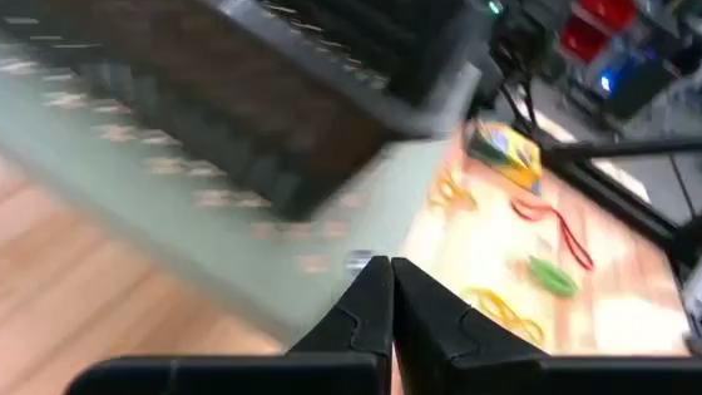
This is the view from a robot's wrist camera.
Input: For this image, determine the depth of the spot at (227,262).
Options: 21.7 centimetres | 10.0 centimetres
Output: 10.0 centimetres
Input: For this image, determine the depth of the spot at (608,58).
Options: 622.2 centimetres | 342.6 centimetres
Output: 342.6 centimetres
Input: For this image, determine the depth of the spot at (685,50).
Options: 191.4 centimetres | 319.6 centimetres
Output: 319.6 centimetres
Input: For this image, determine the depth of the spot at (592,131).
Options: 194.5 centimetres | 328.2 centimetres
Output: 328.2 centimetres
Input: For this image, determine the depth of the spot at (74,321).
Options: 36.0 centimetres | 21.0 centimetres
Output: 21.0 centimetres
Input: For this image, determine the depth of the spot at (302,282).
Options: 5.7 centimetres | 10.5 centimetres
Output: 10.5 centimetres
